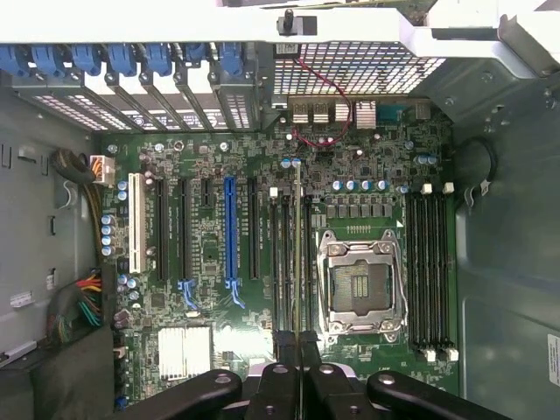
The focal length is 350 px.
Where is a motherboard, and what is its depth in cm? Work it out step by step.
Position in the image: (205, 210)
Endpoints: (107, 260), (454, 249)
Apparent span = √((454 - 107)² + (260 - 249)²) = 347 px
Physical span ≈ 31.5 cm
Distance from the camera = focal length × physical span / apparent span = 350 × 31.5 / 347 = 31.8 cm
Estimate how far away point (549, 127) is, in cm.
20.4
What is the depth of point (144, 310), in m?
0.307
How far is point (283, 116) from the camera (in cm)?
31.1
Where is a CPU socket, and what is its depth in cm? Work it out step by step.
Position in the image: (362, 301)
Endpoints: (361, 241), (362, 333)
Apparent span = √((362 - 361)² + (333 - 241)²) = 92 px
Physical span ≈ 8.3 cm
Distance from the camera = focal length × physical span / apparent span = 350 × 8.3 / 92 = 31.6 cm
